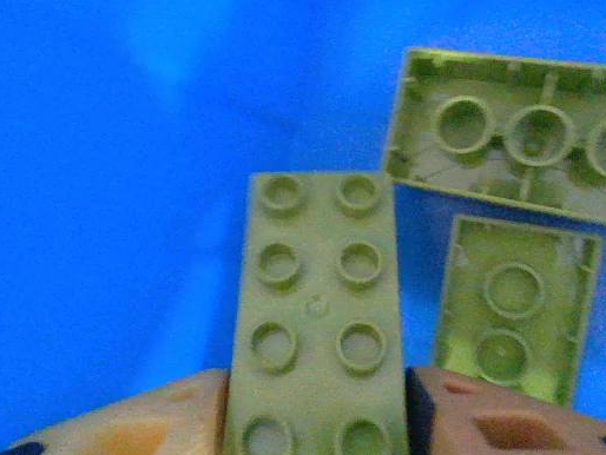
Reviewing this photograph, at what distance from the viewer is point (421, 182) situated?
0.393 feet

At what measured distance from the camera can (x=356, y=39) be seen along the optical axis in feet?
0.43

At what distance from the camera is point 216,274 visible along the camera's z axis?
0.12m

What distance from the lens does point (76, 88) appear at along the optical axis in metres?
0.07

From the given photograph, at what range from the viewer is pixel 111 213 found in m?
0.08

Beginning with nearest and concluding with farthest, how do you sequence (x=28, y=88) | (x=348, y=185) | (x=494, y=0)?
(x=28, y=88), (x=348, y=185), (x=494, y=0)

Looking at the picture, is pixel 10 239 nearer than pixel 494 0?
Yes

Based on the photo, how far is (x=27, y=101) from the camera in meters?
0.07

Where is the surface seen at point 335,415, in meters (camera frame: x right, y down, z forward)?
(0.005, 0.032, 0.078)

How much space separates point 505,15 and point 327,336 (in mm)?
93

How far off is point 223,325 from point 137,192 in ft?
0.15

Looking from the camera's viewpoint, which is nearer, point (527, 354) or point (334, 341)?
point (334, 341)

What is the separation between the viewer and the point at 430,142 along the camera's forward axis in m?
0.12

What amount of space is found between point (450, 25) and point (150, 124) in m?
0.08

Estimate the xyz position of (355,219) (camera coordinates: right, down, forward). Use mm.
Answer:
(10, -2, 90)

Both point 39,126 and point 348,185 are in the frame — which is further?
point 348,185

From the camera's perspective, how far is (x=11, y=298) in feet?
0.23

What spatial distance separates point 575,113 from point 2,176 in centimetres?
11.1

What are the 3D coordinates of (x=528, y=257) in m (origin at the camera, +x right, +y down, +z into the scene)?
(0.053, 0.007, 0.107)

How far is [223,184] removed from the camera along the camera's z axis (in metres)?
0.11

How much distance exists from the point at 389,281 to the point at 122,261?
0.165 feet

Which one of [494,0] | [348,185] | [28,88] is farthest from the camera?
[494,0]
